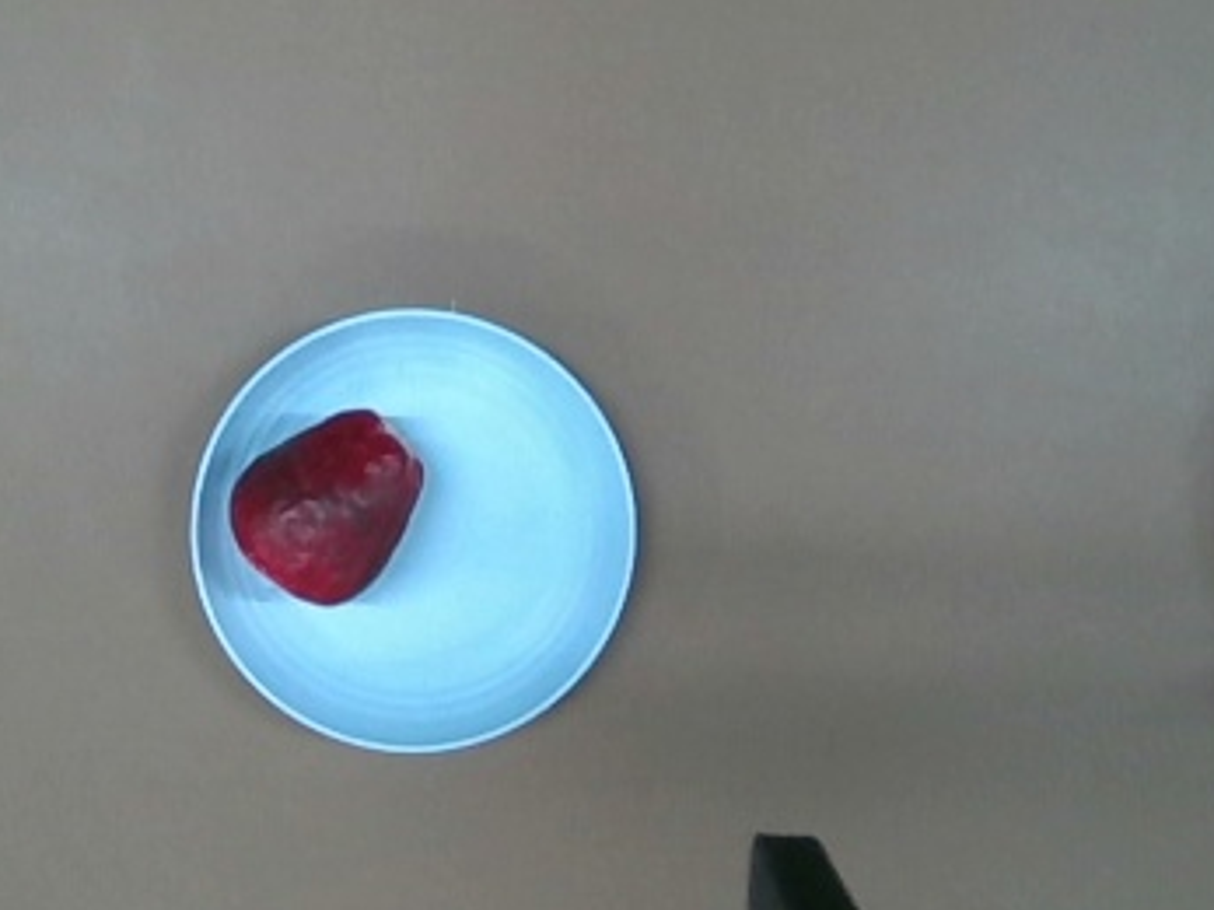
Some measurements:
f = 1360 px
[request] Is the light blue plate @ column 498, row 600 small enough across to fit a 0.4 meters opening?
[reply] yes
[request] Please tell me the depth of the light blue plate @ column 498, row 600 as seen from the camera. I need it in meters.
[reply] 0.62
